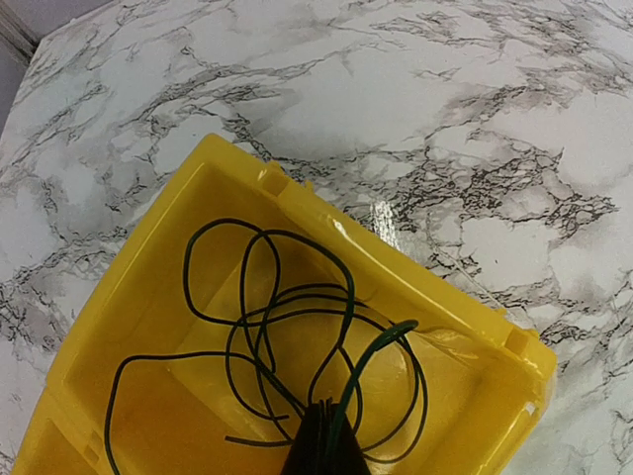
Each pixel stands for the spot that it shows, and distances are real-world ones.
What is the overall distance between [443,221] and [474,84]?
0.10 m

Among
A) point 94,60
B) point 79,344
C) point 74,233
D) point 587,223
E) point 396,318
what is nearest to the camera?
point 79,344

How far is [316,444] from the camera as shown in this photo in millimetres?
69

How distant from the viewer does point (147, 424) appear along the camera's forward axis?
0.11 meters

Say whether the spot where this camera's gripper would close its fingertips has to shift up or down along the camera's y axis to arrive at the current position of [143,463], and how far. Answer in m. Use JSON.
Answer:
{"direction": "down", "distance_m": 0.023}

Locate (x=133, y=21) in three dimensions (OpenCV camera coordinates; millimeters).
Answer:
(-192, -226, 249)

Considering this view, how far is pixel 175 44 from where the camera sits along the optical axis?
22.9 centimetres

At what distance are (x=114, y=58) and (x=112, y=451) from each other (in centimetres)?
31.1

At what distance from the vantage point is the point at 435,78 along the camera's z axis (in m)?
0.20

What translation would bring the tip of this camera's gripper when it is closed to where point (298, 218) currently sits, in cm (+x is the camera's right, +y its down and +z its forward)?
(-0.8, -6.1, 0.9)

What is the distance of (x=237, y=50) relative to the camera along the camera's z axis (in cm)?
21.8

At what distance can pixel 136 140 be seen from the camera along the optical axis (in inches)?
8.16

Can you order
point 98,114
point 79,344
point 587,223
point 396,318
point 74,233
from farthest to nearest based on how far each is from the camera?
point 98,114, point 74,233, point 587,223, point 396,318, point 79,344

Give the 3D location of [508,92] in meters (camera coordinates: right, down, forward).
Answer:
(0.129, -0.105, 0.191)

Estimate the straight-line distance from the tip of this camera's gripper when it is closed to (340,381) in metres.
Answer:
0.07

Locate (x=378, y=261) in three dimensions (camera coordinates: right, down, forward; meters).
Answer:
(0.016, 0.005, 0.095)

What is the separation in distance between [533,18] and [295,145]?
249mm

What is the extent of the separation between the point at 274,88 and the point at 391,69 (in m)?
0.08

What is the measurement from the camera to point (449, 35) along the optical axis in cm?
20.7

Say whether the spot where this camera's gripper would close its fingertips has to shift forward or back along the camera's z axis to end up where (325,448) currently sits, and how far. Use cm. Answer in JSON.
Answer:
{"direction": "back", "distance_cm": 2.4}

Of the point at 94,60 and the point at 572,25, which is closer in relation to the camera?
the point at 572,25

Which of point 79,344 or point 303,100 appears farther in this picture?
point 303,100

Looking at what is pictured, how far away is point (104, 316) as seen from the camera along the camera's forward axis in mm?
101

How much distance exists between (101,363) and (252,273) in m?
0.09

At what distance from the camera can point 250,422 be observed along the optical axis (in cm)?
15.4

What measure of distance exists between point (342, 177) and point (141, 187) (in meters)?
0.13
